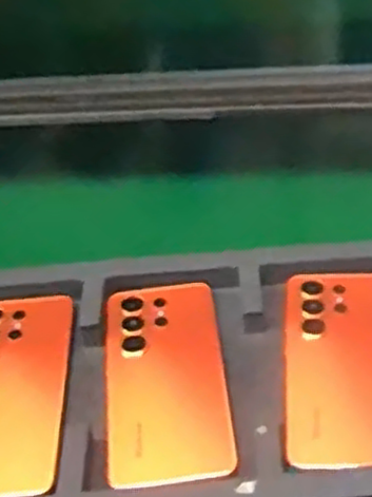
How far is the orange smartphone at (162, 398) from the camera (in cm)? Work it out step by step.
Opposite edges: (152, 287), (174, 483)
True size parallel to the image plane ≈ 13.2 cm
Apparent size = sqrt((174 - 152)^2 + (483 - 287)^2) = 197 px
Focal length ≈ 770 px
Depth = focal length * true size / apparent size = 770 * 13.2 / 197 = 51.6 cm
